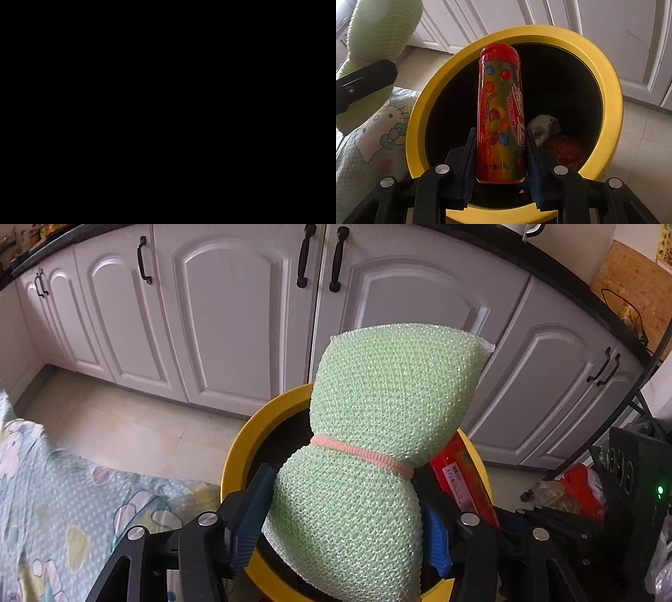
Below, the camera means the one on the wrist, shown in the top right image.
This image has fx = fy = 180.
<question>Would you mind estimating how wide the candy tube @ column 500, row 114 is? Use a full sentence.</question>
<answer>To fit around the candy tube @ column 500, row 114, the fingers should spread 2.7 centimeters.</answer>
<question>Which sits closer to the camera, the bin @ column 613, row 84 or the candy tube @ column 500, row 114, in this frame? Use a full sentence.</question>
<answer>Out of the bin @ column 613, row 84 and the candy tube @ column 500, row 114, closest to the camera is the candy tube.</answer>
